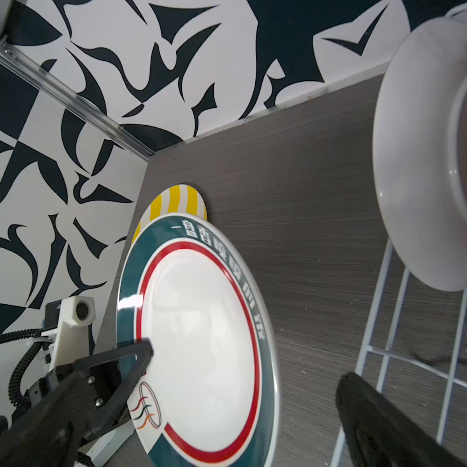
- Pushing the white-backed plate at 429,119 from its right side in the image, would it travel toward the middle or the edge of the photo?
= the middle
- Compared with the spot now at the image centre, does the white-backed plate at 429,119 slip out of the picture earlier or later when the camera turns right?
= later
